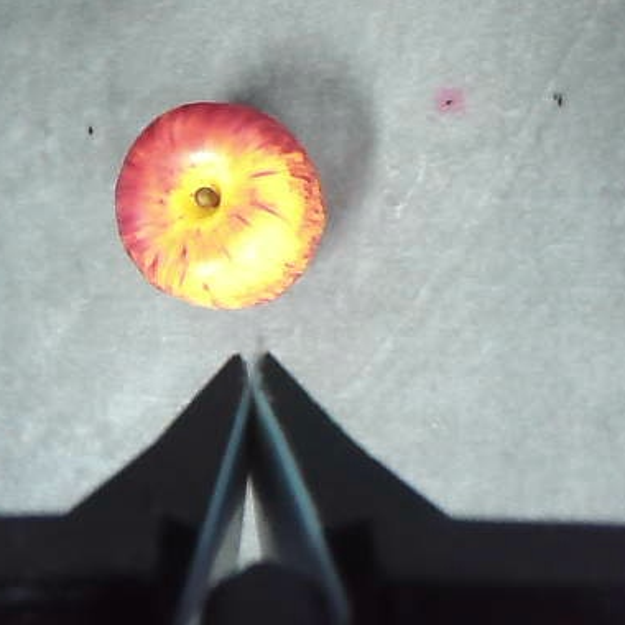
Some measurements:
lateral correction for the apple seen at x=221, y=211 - left
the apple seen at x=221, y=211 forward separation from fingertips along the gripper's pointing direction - 0.12 m
